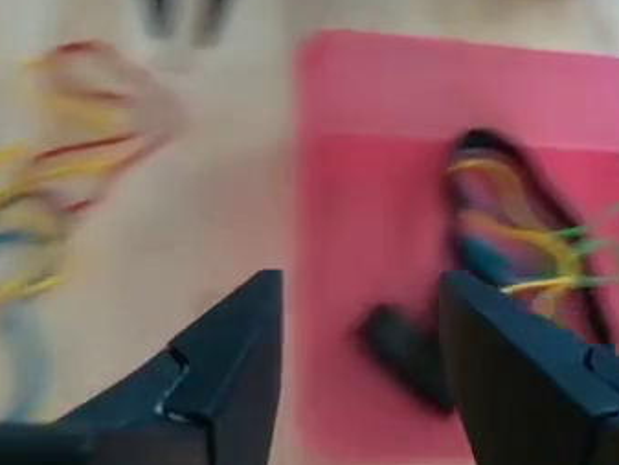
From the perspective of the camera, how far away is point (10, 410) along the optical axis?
24.6 centimetres

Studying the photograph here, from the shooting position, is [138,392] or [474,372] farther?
[474,372]

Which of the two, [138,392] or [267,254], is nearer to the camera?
[138,392]

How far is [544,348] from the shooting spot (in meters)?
0.077

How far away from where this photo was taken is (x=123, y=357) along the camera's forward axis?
0.858 feet

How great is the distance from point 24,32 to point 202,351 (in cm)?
32.2

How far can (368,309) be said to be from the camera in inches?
11.23

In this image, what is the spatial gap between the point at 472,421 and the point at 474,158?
0.249 m

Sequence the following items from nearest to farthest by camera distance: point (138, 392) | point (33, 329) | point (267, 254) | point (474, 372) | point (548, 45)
point (138, 392), point (474, 372), point (33, 329), point (267, 254), point (548, 45)

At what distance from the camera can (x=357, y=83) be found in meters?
0.296

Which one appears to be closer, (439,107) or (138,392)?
(138,392)

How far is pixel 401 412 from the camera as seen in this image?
265 millimetres

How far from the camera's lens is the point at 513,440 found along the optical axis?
8.1 cm

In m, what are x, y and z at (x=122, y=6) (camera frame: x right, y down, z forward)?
(-0.110, -0.133, 0.348)

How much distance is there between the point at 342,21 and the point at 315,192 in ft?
0.411

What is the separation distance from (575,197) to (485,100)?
7.8 cm

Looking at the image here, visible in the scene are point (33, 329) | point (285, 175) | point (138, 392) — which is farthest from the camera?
point (285, 175)

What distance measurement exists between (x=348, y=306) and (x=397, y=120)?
0.106 metres

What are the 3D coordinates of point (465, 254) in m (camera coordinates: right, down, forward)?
(0.072, 0.010, 0.275)

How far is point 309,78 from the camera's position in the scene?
0.913ft

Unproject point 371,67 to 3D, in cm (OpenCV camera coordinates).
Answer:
(3.0, -8.0, 28.7)

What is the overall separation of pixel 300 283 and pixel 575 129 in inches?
7.09

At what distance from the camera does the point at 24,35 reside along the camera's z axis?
0.329 meters
